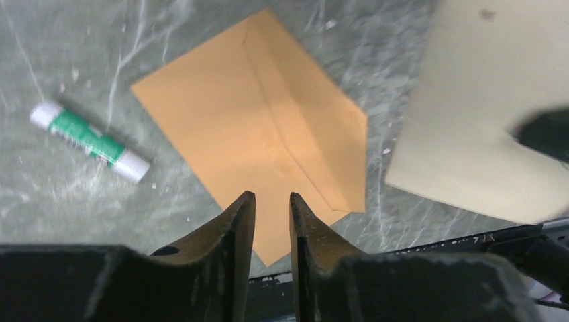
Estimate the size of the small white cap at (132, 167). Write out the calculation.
Real size ≈ 2.2 cm
Edge pixels: (118, 158), (143, 174)
Size in the image = √((143 - 118)² + (174 - 158)²) = 30 px
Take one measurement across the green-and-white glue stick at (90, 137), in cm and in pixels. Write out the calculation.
Real size ≈ 1.8 cm
Edge pixels: (83, 151), (96, 129)
Size in the image = √((96 - 83)² + (151 - 129)²) = 26 px
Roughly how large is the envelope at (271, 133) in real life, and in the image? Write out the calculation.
Real size ≈ 22.0 cm
Edge pixels: (202, 44), (337, 219)
Size in the image = √((337 - 202)² + (219 - 44)²) = 221 px
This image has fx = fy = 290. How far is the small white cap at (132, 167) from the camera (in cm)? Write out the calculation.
Distance = focal length · real size / size in the image = 290 · 2.2 / 30 = 21.3 cm
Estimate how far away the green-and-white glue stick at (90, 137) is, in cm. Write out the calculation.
Distance = focal length · real size / size in the image = 290 · 1.8 / 26 = 20.1 cm
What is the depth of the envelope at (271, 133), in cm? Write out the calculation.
Distance = focal length · real size / size in the image = 290 · 22.0 / 221 = 28.9 cm
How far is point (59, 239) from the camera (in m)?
0.244
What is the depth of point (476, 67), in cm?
8.2
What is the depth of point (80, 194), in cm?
23.7
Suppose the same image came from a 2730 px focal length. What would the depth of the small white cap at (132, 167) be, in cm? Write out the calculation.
Distance = focal length · real size / size in the image = 2730 · 2.2 / 30 = 200.2 cm
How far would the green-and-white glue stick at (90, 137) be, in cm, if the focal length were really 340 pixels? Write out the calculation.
Distance = focal length · real size / size in the image = 340 · 1.8 / 26 = 23.5 cm
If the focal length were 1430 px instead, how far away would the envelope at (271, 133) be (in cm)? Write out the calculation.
Distance = focal length · real size / size in the image = 1430 · 22.0 / 221 = 142.4 cm
